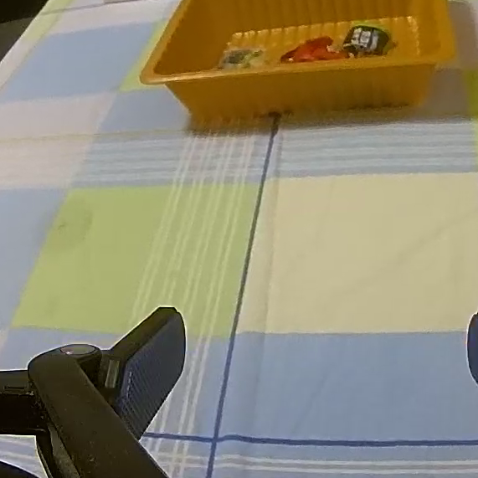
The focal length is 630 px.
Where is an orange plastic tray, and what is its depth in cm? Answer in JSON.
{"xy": [274, 7], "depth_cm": 67.3}
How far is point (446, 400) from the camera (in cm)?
33.9
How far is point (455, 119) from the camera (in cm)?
52.7
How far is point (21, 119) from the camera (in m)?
0.619
